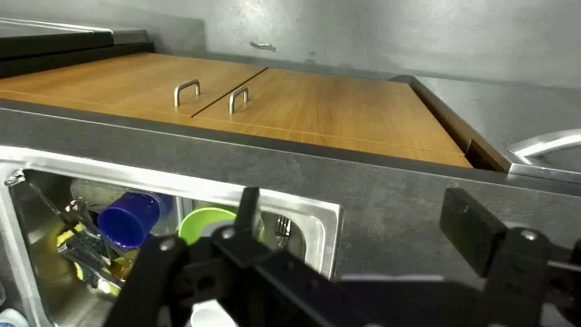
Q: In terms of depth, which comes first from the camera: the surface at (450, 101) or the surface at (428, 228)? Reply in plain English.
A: Comparing the surface at (450, 101) with the surface at (428, 228), the nearer to the camera is the surface at (428, 228).
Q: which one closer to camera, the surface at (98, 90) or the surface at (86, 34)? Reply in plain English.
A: The surface at (98, 90) and the surface at (86, 34) differ in depth, and the closer of them is the surface at (98, 90).
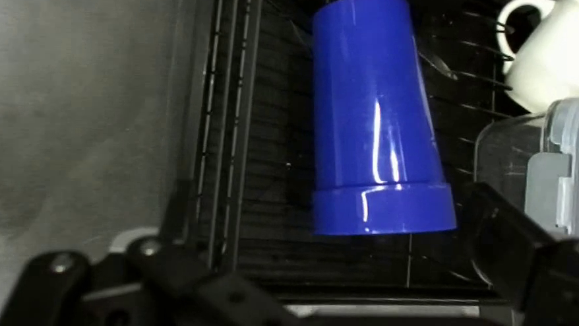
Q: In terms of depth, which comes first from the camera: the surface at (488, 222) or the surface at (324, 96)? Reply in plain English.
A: Comparing the surface at (488, 222) with the surface at (324, 96), the nearer to the camera is the surface at (488, 222).
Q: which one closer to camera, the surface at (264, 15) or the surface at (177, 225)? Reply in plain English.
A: The surface at (264, 15) and the surface at (177, 225) differ in depth, and the closer of them is the surface at (177, 225).
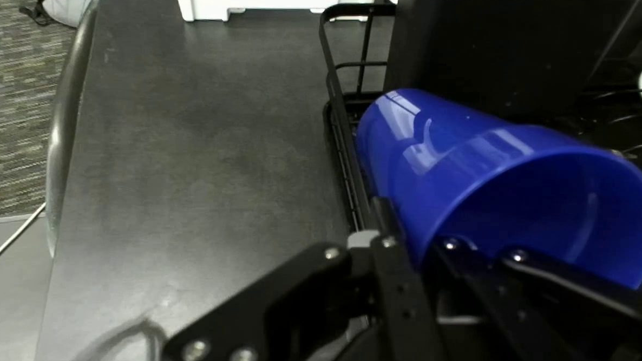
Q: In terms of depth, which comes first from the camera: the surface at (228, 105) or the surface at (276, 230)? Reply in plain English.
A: Comparing the surface at (228, 105) with the surface at (276, 230), the nearer to the camera is the surface at (276, 230).
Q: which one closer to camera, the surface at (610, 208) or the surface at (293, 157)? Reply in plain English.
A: The surface at (610, 208) and the surface at (293, 157) differ in depth, and the closer of them is the surface at (610, 208).
